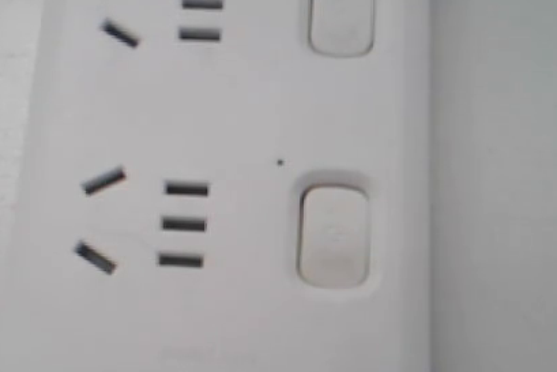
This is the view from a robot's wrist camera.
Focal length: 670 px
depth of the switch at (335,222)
Somewhere near 110mm.
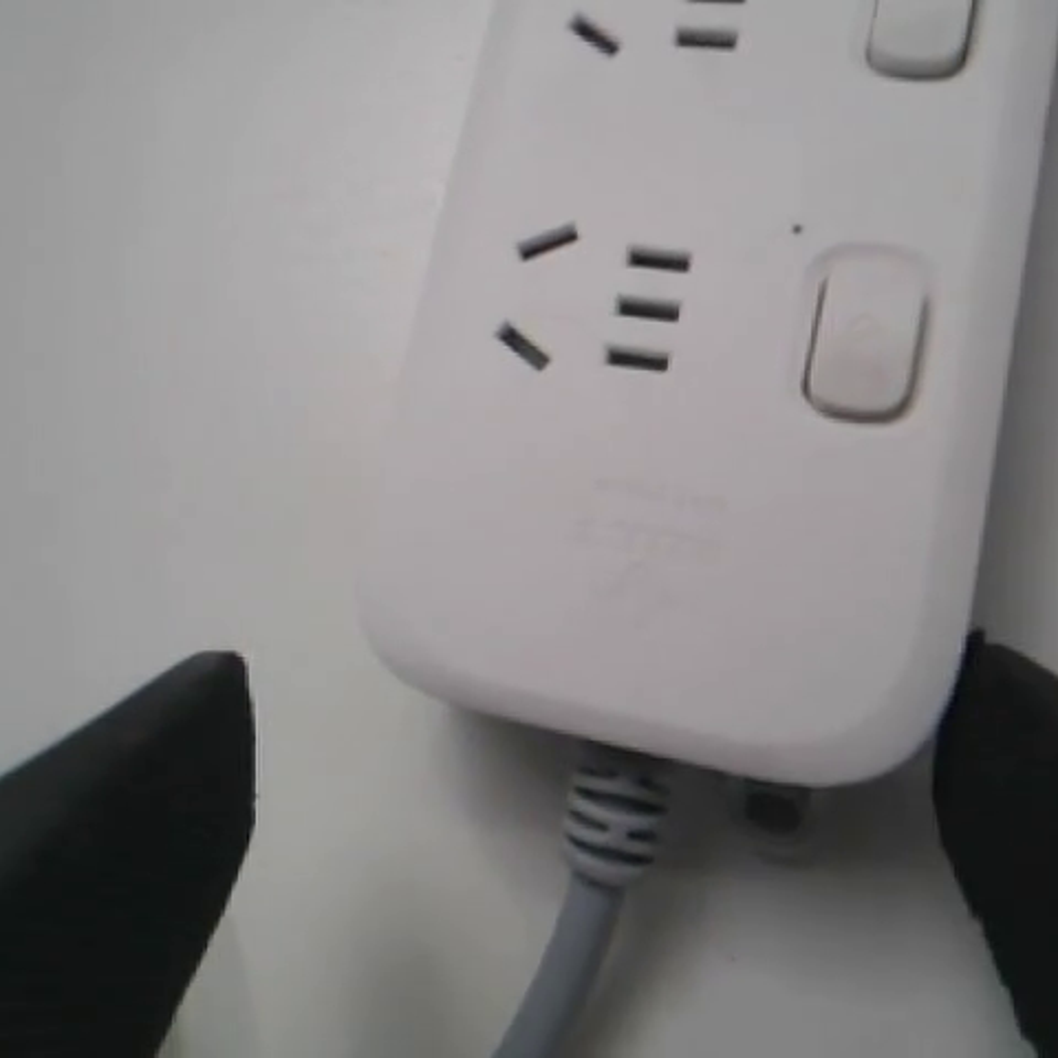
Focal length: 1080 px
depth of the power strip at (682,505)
Somewhere near 111mm.
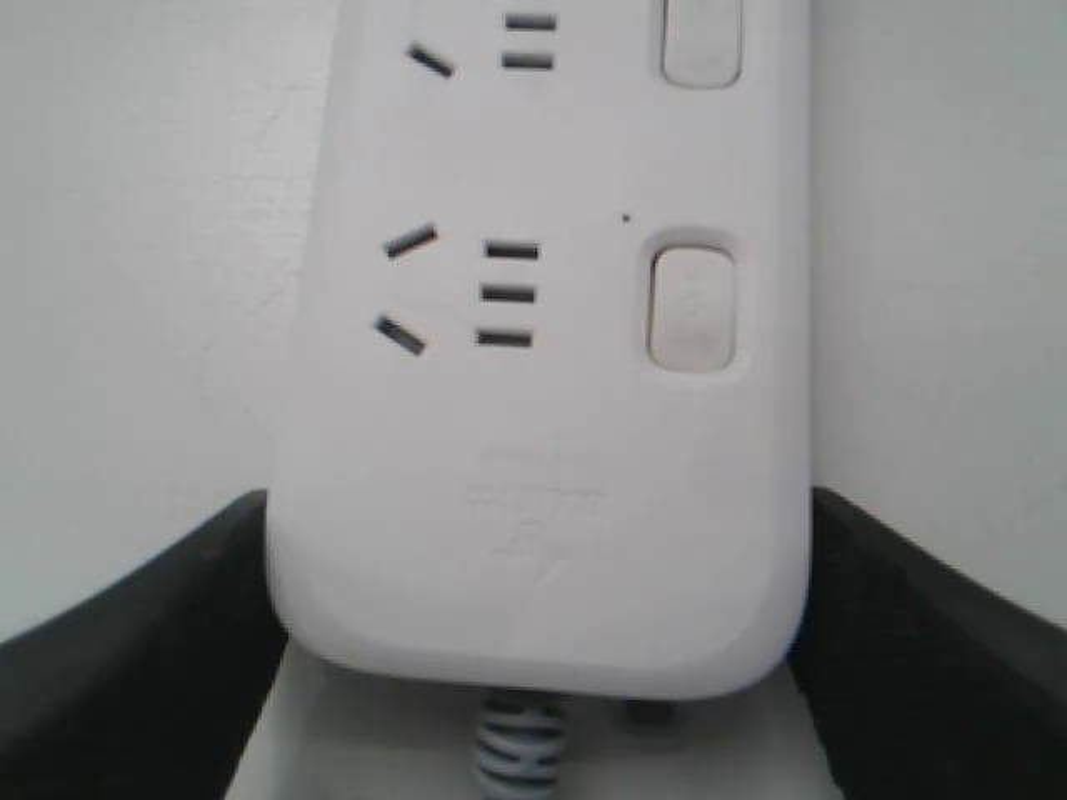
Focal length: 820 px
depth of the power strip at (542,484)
Somewhere near 103mm.
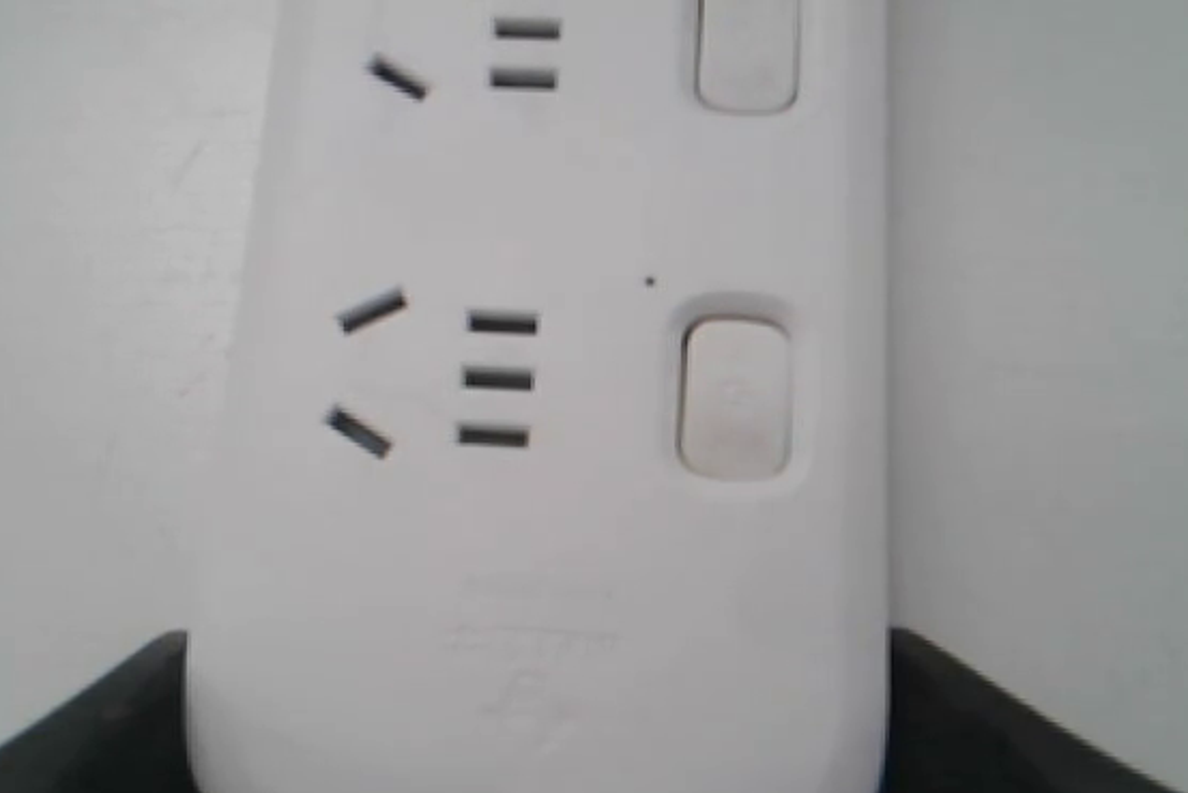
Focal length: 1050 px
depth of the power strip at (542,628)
Somewhere near 103mm.
